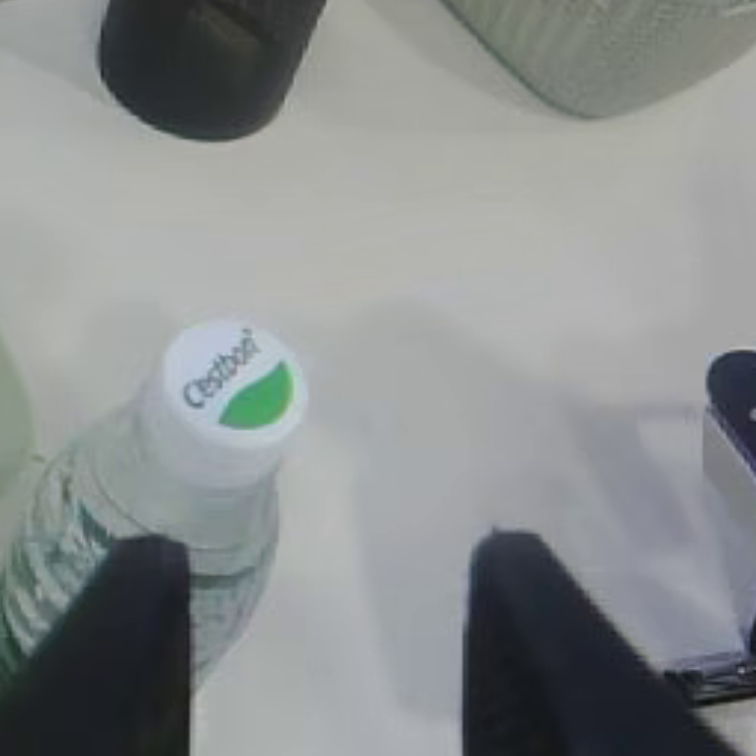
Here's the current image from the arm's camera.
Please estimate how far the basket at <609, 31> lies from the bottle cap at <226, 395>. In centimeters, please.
37.8 cm
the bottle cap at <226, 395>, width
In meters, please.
0.029 m
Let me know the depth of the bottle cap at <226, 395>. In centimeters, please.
28.6 cm
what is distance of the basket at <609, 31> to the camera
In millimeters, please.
614 mm
